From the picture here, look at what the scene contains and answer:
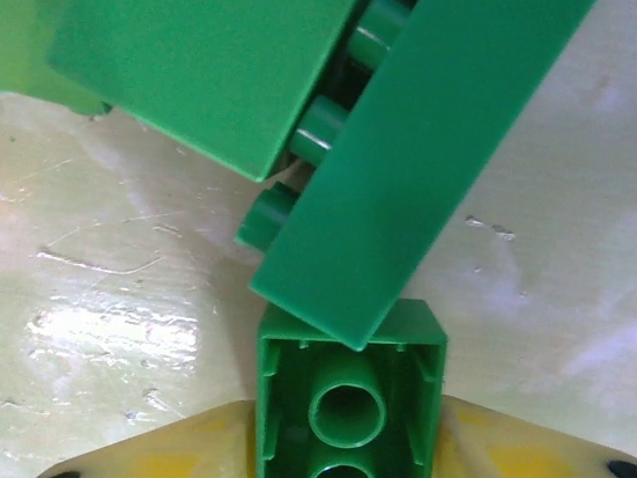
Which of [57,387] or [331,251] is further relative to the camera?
[57,387]

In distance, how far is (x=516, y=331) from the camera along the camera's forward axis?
0.097m

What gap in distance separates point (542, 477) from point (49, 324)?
10.0cm

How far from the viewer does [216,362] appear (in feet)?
0.330

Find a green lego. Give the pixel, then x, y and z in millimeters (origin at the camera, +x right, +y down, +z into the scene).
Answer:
(348, 416), at (5, 32, 81)

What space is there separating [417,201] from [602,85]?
55mm

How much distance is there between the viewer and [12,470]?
0.353ft

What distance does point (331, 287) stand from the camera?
0.063 meters

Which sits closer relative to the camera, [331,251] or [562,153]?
[331,251]

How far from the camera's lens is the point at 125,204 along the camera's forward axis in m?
0.094

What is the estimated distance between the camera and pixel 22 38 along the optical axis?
0.067m

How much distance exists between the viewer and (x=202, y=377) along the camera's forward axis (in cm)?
10.1

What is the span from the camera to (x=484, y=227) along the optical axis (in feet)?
0.303

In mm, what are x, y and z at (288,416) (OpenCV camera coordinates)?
(-6, 35, 89)

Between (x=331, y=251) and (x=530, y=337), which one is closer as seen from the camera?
(x=331, y=251)

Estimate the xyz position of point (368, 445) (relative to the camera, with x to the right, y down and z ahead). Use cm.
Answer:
(0.9, 3.9, 8.4)

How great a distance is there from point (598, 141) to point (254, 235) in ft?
0.236
